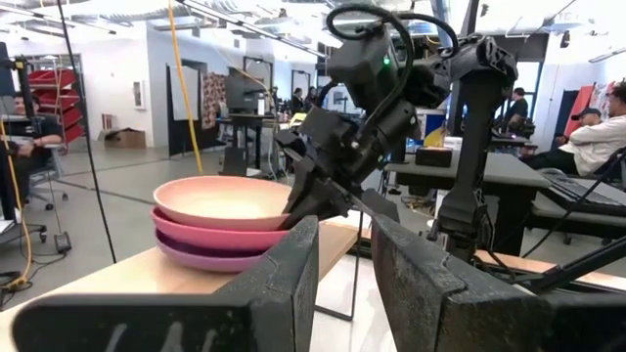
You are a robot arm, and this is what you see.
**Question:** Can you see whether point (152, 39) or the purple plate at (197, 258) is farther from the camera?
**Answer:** Farther: point (152, 39)

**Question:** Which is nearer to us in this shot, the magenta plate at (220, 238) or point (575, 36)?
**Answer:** It looks like the magenta plate at (220, 238) is nearer.

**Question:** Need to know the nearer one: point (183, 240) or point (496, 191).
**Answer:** Point (183, 240).

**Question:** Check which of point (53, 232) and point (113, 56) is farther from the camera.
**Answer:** Point (113, 56), it's more distant.

